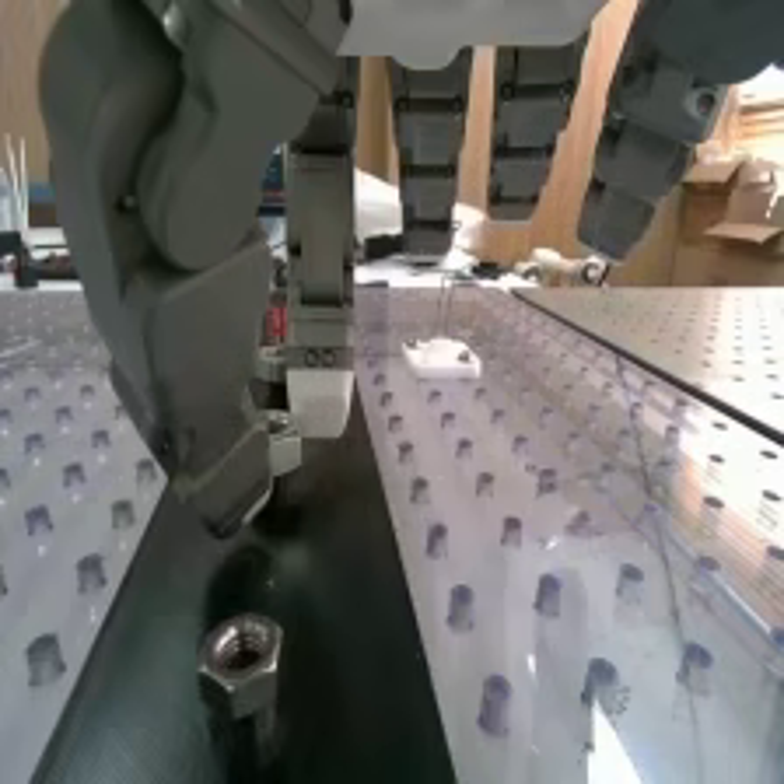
The real width of the larger nut at (239,659) is roughly 1.2 centimeters.
The estimated depth of the larger nut at (239,659) from the camera is 8.3 centimeters.
